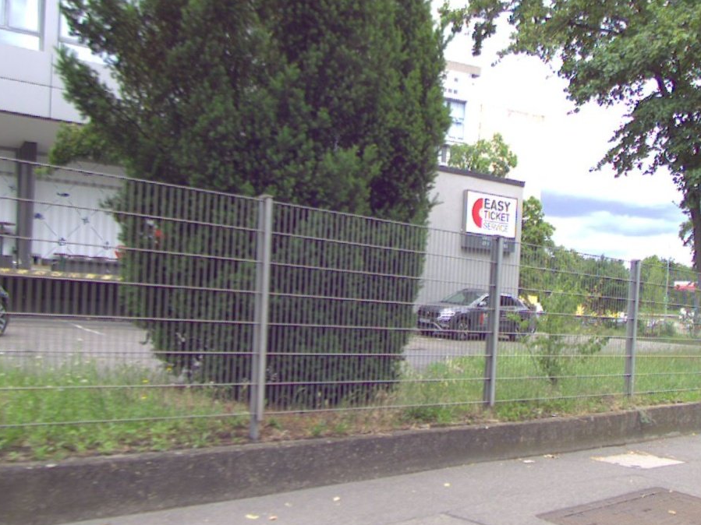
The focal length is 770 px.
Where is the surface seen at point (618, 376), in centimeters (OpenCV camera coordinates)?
(310, 127, 891)

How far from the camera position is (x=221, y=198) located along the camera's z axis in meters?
5.80

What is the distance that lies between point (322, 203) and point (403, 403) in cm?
189

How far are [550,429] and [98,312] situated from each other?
440 cm

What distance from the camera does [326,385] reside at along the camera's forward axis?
6614 mm

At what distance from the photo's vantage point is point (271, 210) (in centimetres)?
578

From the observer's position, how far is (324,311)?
19.9 feet

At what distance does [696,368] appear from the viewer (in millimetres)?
11348

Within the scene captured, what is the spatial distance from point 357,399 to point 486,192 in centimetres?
2213

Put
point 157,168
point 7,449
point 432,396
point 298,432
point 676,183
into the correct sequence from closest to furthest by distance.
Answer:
1. point 7,449
2. point 298,432
3. point 157,168
4. point 432,396
5. point 676,183

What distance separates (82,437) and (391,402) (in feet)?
9.28

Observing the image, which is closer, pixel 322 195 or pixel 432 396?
pixel 322 195

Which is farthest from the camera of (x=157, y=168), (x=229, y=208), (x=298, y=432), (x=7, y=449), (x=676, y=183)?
(x=676, y=183)

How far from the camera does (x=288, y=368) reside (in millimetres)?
5839

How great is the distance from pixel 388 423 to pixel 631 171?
10.8 meters

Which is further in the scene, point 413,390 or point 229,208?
point 413,390

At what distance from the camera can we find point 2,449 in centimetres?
420

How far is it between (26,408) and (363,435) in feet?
7.50

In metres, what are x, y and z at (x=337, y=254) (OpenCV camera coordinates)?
(-0.11, -0.05, 5.97)

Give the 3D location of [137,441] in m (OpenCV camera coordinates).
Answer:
(-1.31, 1.06, 4.68)

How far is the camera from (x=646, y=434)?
27.3 ft

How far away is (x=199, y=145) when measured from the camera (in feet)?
18.9

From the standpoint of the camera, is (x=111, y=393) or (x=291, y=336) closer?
(x=111, y=393)
